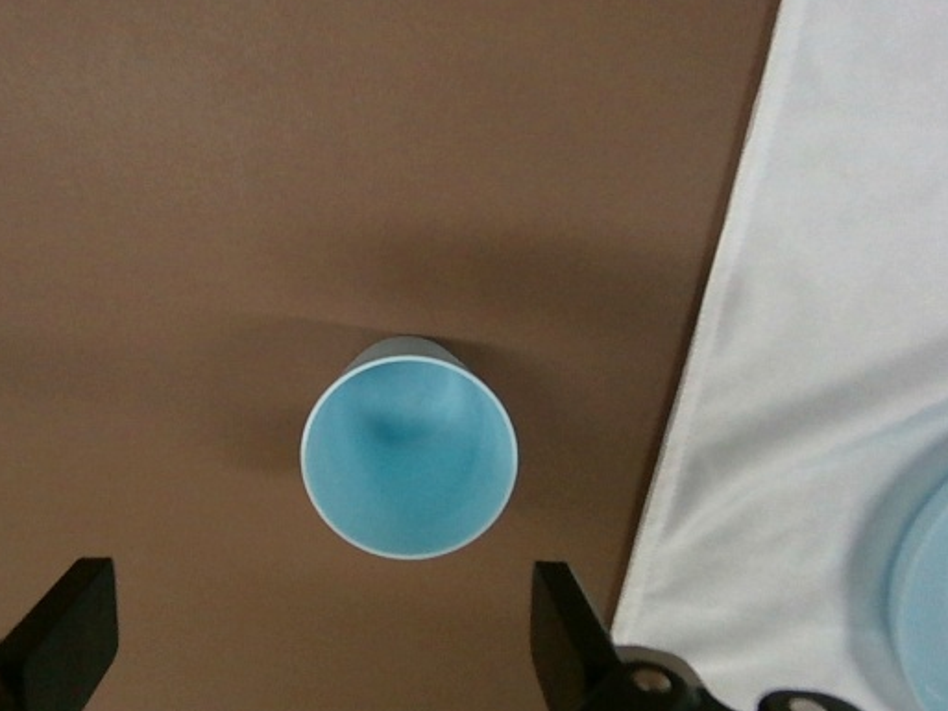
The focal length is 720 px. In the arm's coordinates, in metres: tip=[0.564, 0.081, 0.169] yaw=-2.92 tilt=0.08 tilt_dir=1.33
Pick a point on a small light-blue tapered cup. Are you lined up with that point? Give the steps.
Small light-blue tapered cup: pixel (409, 445)
Where the gripper would land: (358, 409)
Offset right in the picture ≈ 0.023 m
Offset up in the picture ≈ -0.017 m
Picture right, in the arm's axes = (cos(yaw), sin(yaw)) = (cos(-2.92), sin(-2.92)) = (-0.976, -0.220)
Picture up, in the arm's axes = (-sin(yaw), cos(yaw)) = (0.220, -0.976)
Move = offset right * picture right + offset up * picture up = 0.023 * (-0.976, -0.220) + (-0.017) * (0.220, -0.976) = (-0.026, 0.012) m
Target = tip + move = (0.564, 0.081) + (-0.026, 0.012) = (0.538, 0.093) m
Distance to move = sqrt((-0.026)^2 + 0.012^2) = 0.029 m
Lined up (within 0.02 m)? 0.029 >= 0.02, so no
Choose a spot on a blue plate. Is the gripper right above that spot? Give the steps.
Blue plate: pixel (923, 569)
Where the gripper would land: (358, 409)
Offset right in the picture ≈ 0.266 m
Offset up in the picture ≈ -0.083 m
Picture right, in the arm's axes = (cos(yaw), sin(yaw)) = (cos(-2.92), sin(-2.92)) = (-0.976, -0.220)
Picture up, in the arm's axes = (-sin(yaw), cos(yaw)) = (0.220, -0.976)
Move = offset right * picture right + offset up * picture up = 0.266 * (-0.976, -0.220) + (-0.083) * (0.220, -0.976) = (-0.278, 0.022) m
Target = tip + move = (0.564, 0.081) + (-0.278, 0.022) = (0.286, 0.103) m
Distance to move = sqrt((-0.278)^2 + 0.022^2) = 0.279 m
Lined up (within 0.02 m)? 0.279 >= 0.02, so no
